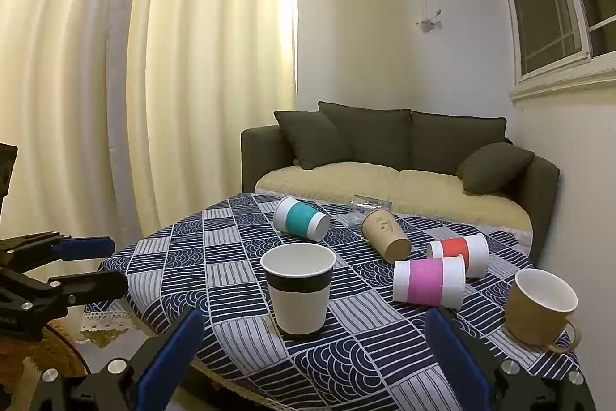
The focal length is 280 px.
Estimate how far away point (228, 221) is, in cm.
62.1
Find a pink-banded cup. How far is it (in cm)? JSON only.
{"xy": [429, 282], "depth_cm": 31.2}
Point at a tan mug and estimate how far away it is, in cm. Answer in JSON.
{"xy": [538, 309], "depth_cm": 22.0}
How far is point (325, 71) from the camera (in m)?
1.538
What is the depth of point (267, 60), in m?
1.453
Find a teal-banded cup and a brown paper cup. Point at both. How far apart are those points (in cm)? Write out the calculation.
Teal-banded cup: pixel (300, 219), depth ≈ 51.1 cm
Brown paper cup: pixel (385, 233), depth ≈ 44.5 cm
Gap across the image ≈ 14.5 cm
Depth gap = 51.1 − 44.5 = 6.6 cm
Distance = √(gap across the image² + depth gap²) = √(14.5² + 6.6²) = 15.9 cm
